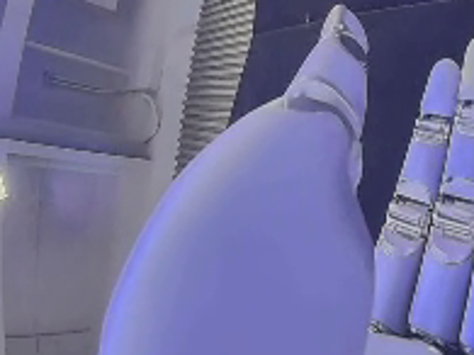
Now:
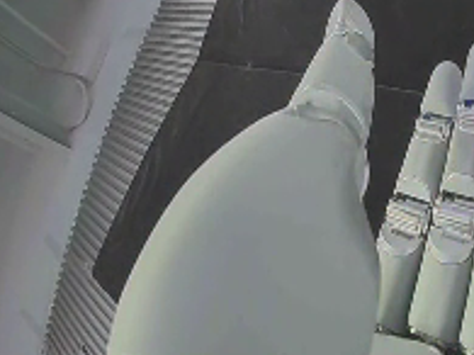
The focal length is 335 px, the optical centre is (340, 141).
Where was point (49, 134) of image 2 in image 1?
[127, 153]
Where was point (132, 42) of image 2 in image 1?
[186, 38]
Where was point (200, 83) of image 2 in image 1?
[263, 53]
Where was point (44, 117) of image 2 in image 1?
[119, 140]
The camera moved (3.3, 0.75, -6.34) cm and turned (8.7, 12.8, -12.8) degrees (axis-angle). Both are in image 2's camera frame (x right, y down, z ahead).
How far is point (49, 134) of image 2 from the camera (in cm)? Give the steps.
Match in image 1: (127, 153)
Lens distortion: too large to triangulate
Depth ~ 152.2 cm
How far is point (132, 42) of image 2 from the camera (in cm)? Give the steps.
Match in image 1: (186, 38)
Lens distortion: too large to triangulate
Depth ~ 165.7 cm
